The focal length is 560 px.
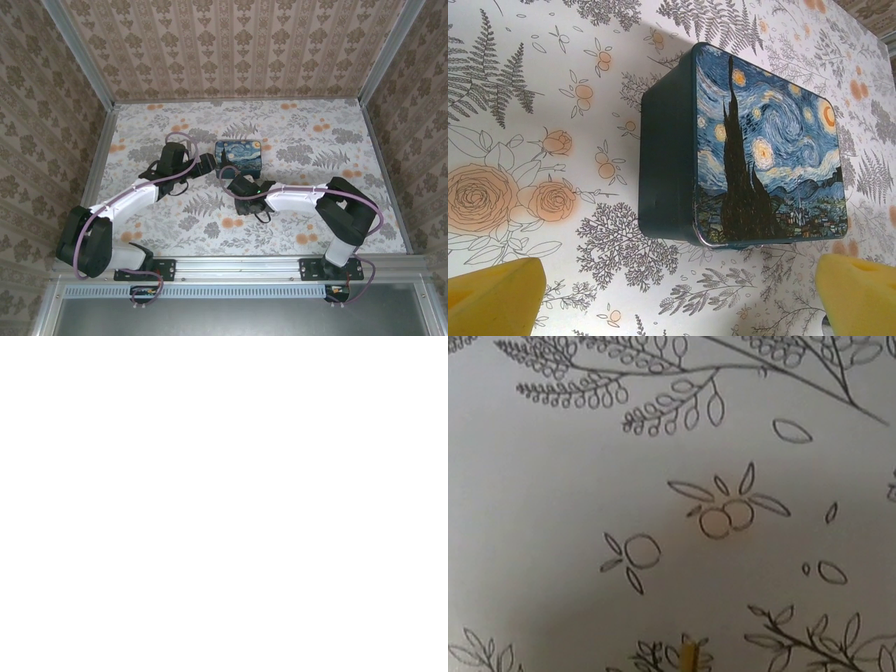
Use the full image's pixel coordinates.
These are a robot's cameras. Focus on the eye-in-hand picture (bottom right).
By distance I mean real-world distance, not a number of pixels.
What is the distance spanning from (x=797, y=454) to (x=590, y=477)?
33 mm

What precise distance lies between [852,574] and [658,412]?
1.61 inches

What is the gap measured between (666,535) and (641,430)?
0.057 ft

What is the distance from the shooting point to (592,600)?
91mm

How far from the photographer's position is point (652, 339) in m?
0.089

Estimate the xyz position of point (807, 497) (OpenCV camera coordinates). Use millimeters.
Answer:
(22, -1, 90)

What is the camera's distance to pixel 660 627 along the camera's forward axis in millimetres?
91

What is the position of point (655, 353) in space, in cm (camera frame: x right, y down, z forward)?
(-0.3, -2.4, 8.9)

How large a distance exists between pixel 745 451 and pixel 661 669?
0.126 feet

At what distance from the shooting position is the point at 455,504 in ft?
0.300

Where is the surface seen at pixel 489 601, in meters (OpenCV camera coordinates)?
(-0.031, 0.017, 0.092)

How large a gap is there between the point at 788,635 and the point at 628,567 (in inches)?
1.12

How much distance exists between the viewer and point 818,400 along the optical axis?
8.9 cm

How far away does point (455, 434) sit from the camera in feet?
0.298

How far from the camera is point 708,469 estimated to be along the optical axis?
0.295 ft

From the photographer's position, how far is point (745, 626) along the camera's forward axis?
3.58 inches

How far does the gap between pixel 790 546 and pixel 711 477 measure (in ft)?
0.056

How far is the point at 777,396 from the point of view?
89 millimetres
